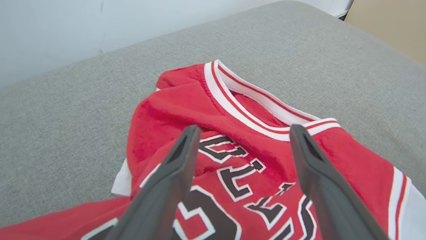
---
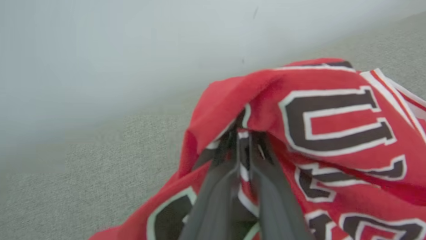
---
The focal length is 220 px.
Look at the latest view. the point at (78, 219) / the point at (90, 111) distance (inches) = 10.1
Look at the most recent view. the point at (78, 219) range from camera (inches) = 7.9
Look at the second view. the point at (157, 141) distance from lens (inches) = 9.7
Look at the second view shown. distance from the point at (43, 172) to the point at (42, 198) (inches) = 1.4
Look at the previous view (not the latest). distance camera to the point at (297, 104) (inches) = 11.1
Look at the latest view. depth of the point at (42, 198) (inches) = 8.8
